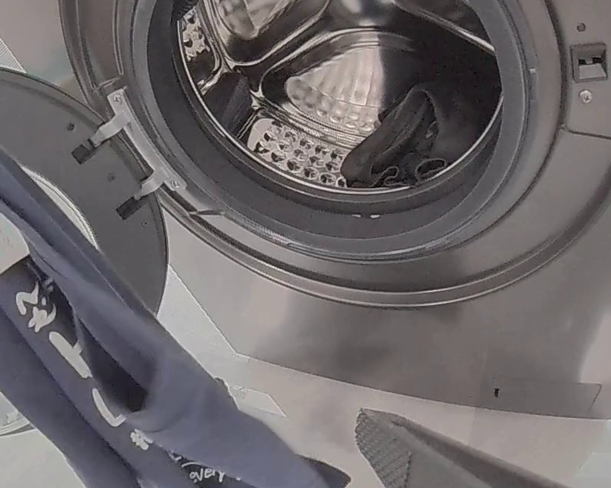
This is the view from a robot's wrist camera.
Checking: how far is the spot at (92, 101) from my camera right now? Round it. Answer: 36 cm.
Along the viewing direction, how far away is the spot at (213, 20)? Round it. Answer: 57 cm.
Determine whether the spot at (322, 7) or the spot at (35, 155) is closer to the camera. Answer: The spot at (35, 155).
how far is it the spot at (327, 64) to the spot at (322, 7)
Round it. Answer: 9 cm.
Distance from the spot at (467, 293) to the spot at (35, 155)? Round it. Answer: 42 cm.
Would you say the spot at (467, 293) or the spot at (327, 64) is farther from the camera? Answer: The spot at (327, 64).
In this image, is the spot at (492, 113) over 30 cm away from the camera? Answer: Yes.
